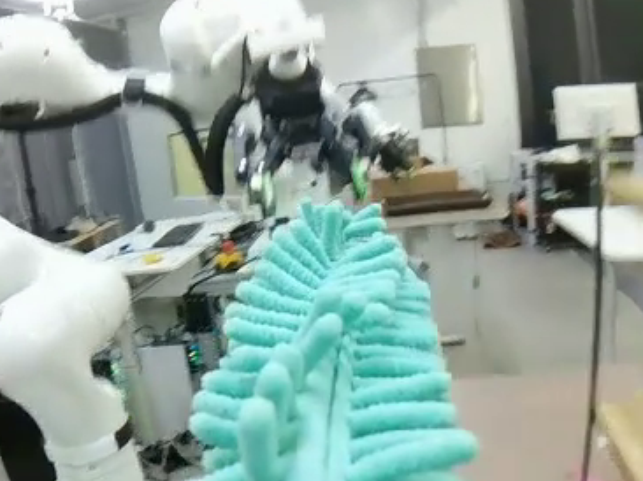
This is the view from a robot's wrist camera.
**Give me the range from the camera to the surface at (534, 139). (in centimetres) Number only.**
644.1

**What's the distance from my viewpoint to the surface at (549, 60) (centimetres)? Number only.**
634.9

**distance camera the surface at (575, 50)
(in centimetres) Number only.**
638.3

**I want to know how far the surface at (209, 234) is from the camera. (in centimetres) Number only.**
253.8

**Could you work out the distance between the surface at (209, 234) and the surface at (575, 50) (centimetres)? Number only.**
544.2

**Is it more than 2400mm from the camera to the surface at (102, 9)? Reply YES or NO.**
YES

